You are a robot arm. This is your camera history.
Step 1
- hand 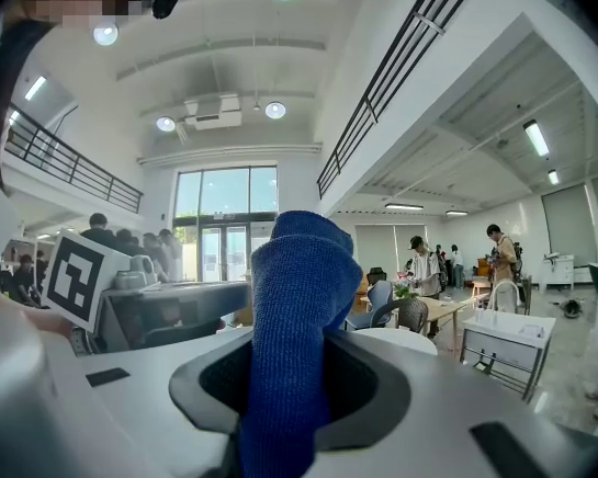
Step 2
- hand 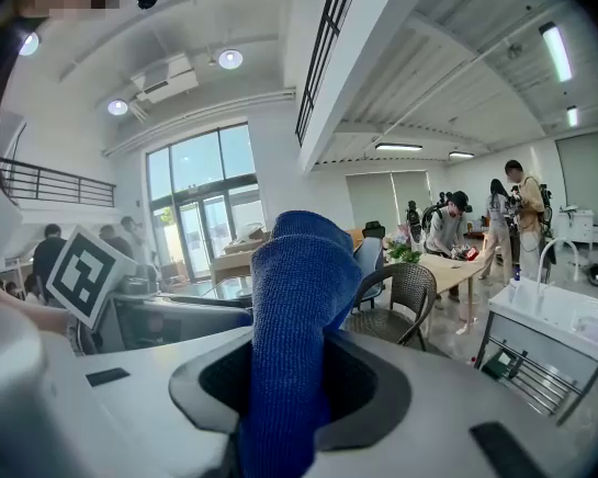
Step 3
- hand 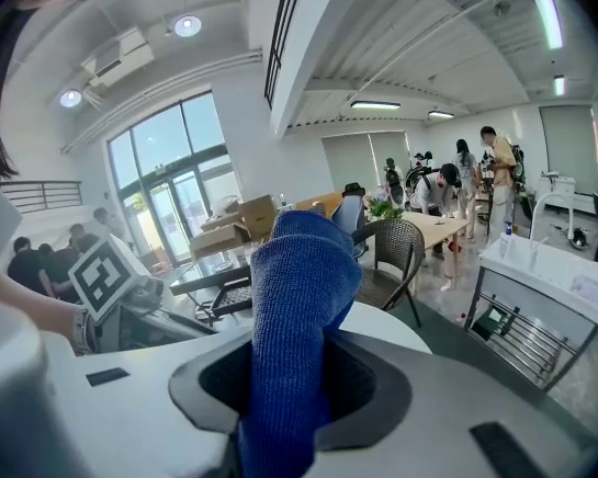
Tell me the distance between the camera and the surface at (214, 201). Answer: 4.00 metres
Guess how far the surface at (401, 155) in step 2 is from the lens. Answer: 4.23 metres
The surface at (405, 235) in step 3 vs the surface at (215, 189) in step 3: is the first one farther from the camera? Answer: no
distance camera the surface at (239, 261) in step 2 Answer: 2.66 metres
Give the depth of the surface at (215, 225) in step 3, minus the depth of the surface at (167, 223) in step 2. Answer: -1.17 metres
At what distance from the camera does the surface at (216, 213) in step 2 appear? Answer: 4.33 metres
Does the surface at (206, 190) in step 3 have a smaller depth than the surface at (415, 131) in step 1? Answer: no
